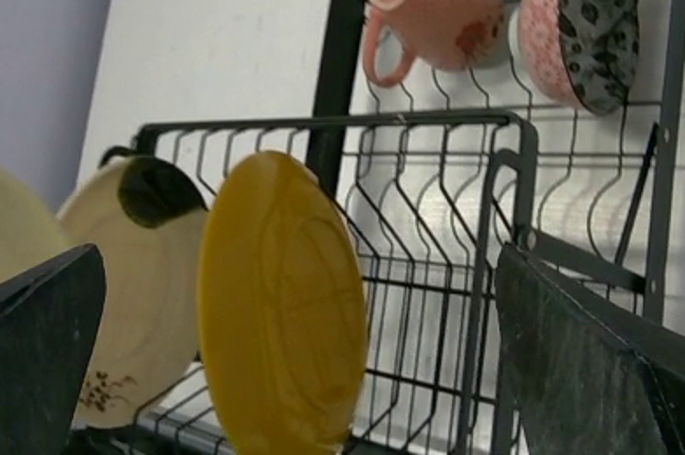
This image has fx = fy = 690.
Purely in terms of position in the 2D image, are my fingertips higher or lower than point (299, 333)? Higher.
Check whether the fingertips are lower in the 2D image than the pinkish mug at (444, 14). Yes.
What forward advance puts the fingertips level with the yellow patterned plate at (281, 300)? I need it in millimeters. Approximately 61 mm.
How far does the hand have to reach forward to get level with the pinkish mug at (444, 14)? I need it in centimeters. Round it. Approximately 33 cm.
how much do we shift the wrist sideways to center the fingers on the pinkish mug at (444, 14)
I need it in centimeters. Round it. Right 9 cm.
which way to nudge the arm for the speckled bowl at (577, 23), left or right Right.
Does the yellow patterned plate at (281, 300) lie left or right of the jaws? Left.
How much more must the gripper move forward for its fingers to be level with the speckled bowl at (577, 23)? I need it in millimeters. Approximately 334 mm.
